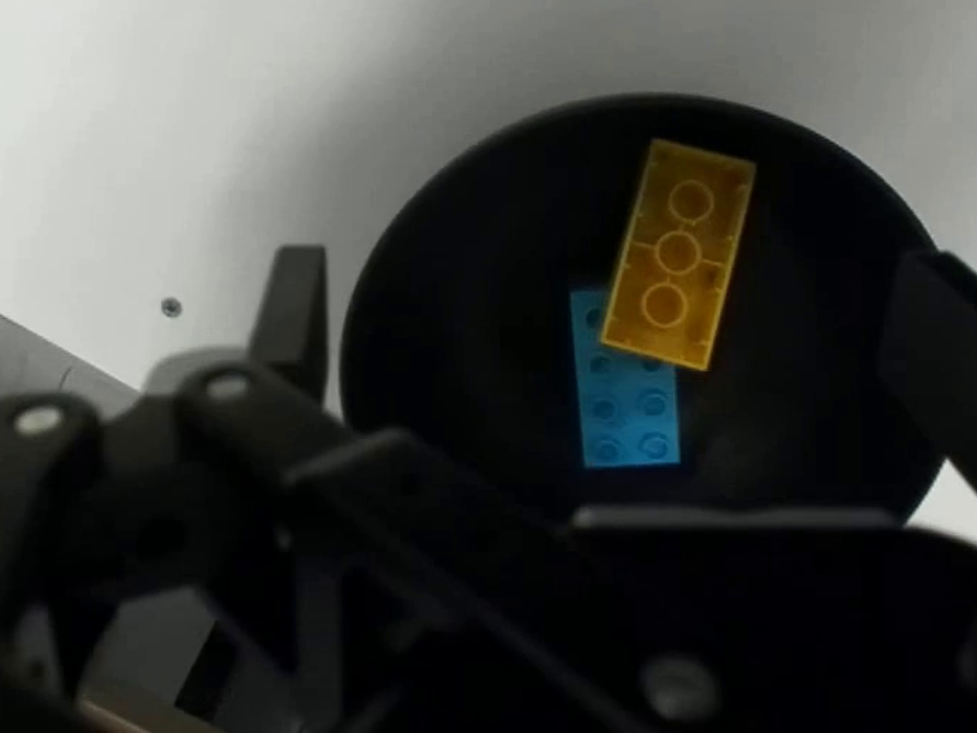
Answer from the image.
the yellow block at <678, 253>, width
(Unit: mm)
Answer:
31
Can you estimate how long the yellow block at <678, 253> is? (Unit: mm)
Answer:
62
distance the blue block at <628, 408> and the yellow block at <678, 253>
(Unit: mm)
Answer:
68
